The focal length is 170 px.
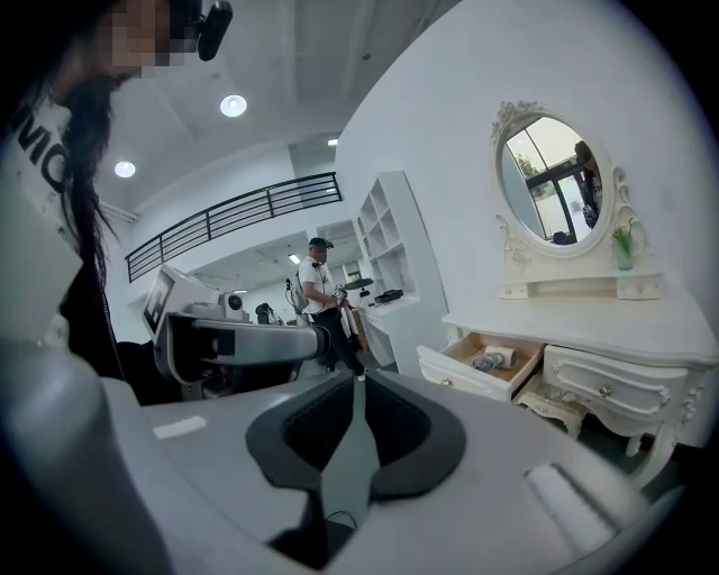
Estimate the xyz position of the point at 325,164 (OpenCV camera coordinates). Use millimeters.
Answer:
(-811, -2904, 3470)

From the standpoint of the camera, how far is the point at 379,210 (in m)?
1.499

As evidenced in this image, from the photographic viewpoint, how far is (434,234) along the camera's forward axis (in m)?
1.228

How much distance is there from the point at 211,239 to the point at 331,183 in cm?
259.5

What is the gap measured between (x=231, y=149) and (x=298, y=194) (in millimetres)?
2116

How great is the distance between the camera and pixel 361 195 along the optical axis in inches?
92.78

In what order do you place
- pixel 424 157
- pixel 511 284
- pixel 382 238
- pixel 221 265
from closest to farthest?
pixel 511 284 → pixel 424 157 → pixel 382 238 → pixel 221 265

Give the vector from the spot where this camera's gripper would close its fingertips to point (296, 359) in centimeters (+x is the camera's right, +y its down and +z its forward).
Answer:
(-3.7, -0.2, 0.1)

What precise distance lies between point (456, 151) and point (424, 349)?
1073mm

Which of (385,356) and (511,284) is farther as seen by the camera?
(385,356)

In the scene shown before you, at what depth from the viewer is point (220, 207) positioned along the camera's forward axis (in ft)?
8.414

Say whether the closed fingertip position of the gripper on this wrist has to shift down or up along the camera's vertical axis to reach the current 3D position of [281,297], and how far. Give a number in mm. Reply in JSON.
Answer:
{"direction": "down", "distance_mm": 264}

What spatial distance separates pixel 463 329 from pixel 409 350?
2.181 feet

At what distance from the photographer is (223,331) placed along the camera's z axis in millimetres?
97

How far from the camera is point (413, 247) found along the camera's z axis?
129.3cm

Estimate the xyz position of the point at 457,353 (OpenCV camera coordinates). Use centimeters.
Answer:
(39.2, 26.5, 59.5)

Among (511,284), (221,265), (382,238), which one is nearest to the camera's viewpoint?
(511,284)

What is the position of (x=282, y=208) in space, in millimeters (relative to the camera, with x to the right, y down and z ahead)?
(-1472, -1504, 2913)

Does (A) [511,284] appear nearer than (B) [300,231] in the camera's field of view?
Yes

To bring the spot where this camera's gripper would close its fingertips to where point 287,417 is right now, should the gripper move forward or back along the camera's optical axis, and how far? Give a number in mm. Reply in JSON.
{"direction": "back", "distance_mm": 48}

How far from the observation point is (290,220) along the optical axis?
111.90 inches

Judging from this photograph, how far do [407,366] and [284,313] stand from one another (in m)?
4.547

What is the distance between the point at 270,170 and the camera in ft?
9.837

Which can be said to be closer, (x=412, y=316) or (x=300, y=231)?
(x=412, y=316)

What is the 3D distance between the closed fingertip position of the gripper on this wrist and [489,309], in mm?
819

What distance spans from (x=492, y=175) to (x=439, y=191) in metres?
0.423

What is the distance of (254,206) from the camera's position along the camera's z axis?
9.053 feet
